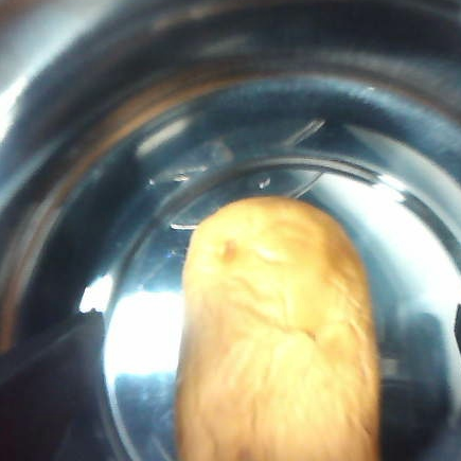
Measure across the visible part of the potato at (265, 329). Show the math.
Real size ≈ 4.3 cm
Edge pixels: (184, 329), (373, 329)
Size in pixels = 373 - 184 = 189 px
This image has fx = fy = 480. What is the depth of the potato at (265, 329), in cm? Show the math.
Depth = focal length * real size / size in pixels = 480 * 4.3 / 189 = 10.9 cm
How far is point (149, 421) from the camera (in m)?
0.15
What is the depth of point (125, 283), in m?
0.16
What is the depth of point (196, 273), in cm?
11.2
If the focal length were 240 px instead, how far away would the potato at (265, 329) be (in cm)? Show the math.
Depth = focal length * real size / size in pixels = 240 * 4.3 / 189 = 5.5 cm
